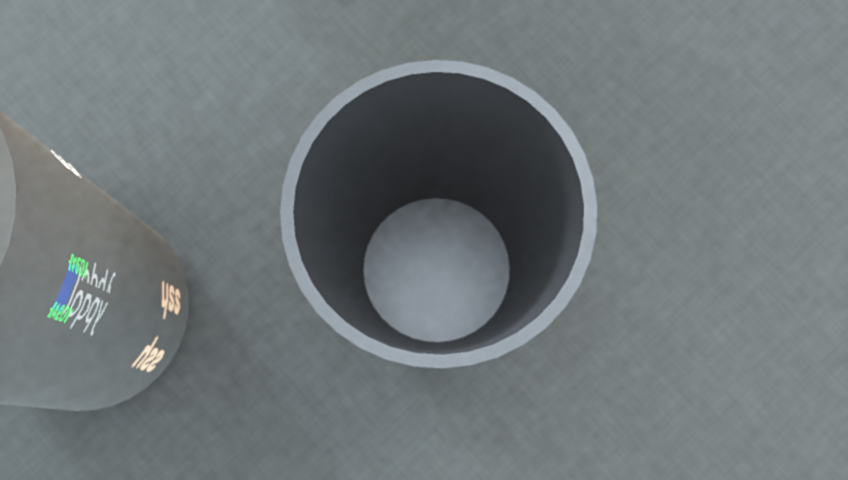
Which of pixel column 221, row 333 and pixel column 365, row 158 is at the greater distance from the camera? pixel column 221, row 333
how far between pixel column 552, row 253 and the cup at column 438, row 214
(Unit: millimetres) 64
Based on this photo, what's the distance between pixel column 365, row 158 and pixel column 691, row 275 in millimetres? 114
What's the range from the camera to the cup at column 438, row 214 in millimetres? 302
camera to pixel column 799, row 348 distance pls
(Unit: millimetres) 297
